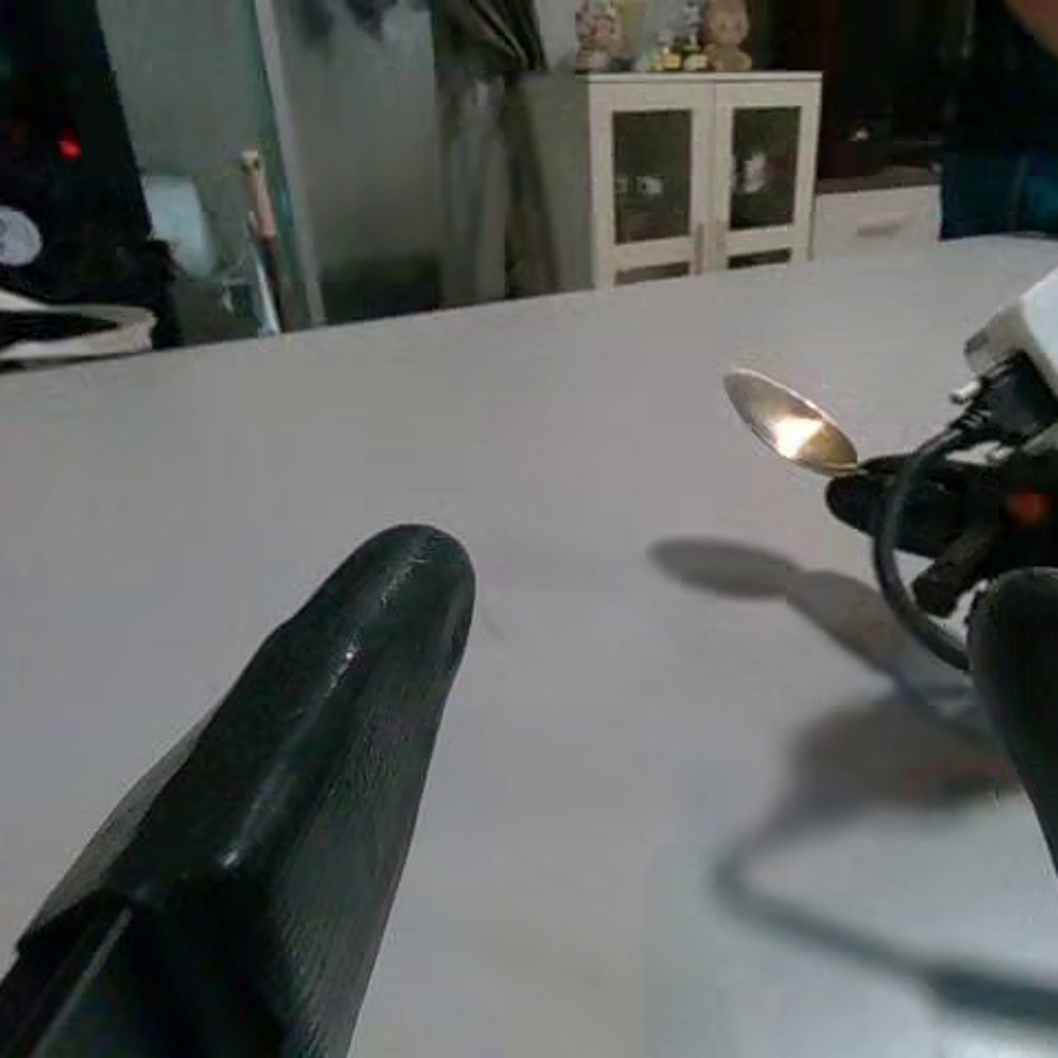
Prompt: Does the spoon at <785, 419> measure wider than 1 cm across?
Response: Yes

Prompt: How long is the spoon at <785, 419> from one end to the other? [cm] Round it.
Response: Approximately 6 cm.

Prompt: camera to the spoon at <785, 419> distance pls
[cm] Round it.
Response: About 35 cm.

